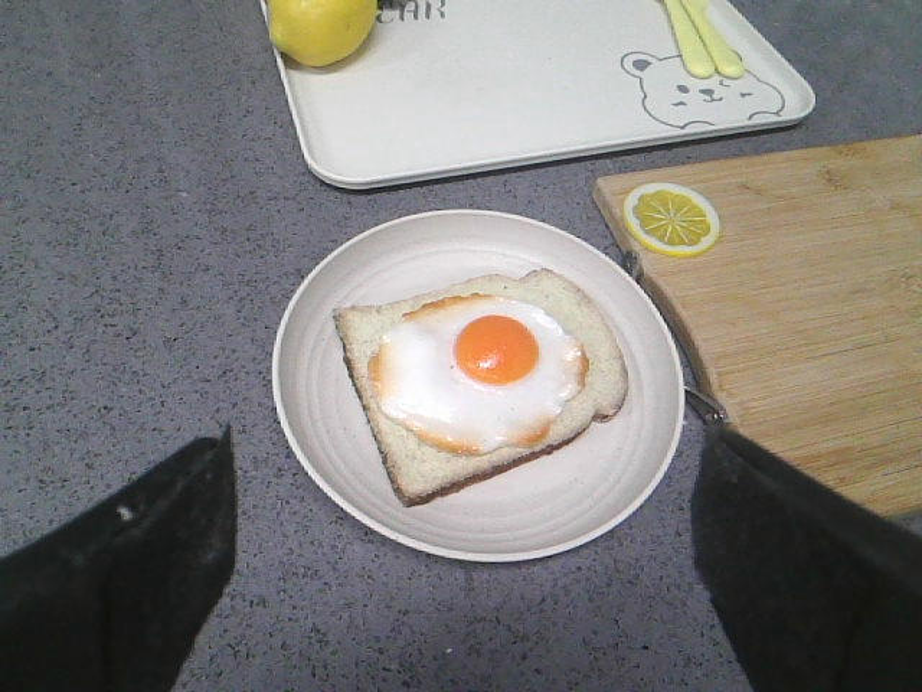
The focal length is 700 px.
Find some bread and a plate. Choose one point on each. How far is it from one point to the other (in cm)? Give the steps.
Bread: at (424, 472), depth ≈ 31.4 cm
Plate: at (549, 505), depth ≈ 32.3 cm
Offset across the image ≈ 5.9 cm
Depth offset = 32.3 − 31.4 = 0.9 cm
Distance = √(offset across the image² + depth offset²) = √(5.9² + 0.9²) = 6.0 cm
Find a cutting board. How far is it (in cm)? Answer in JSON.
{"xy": [795, 317], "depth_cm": 39.5}
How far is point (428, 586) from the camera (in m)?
0.302
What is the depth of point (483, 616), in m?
0.296
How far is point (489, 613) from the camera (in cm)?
29.7
